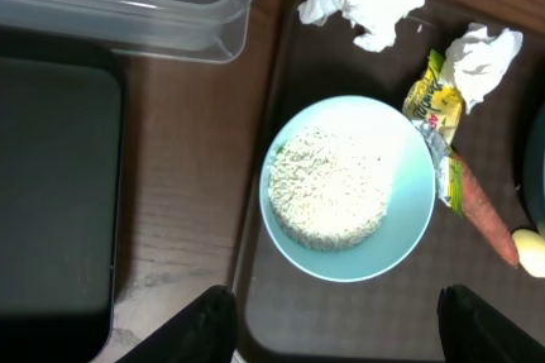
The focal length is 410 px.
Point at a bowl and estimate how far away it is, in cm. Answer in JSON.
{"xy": [358, 115], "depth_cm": 28.2}
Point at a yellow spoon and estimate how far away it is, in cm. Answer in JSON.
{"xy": [535, 249], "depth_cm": 35.2}
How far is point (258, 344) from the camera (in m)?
0.295
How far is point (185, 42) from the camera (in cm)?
26.6
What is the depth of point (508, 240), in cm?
34.1
